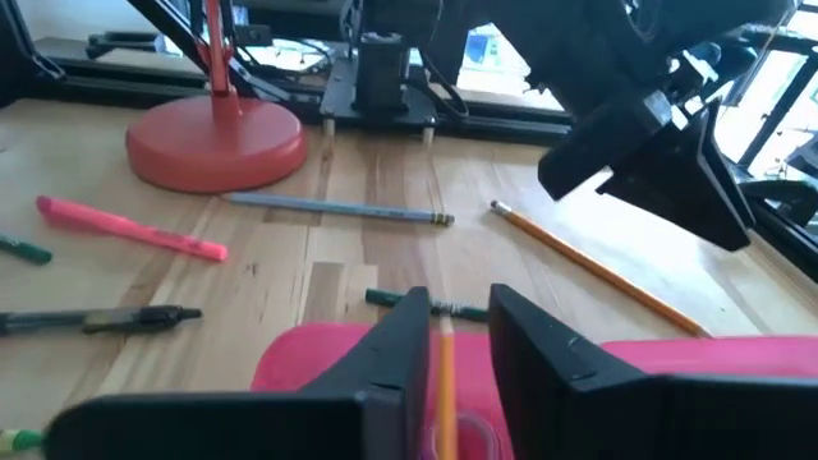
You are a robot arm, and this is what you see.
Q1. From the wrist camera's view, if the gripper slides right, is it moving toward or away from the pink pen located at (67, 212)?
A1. Away from

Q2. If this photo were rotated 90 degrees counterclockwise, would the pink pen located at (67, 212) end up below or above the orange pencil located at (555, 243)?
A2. Below

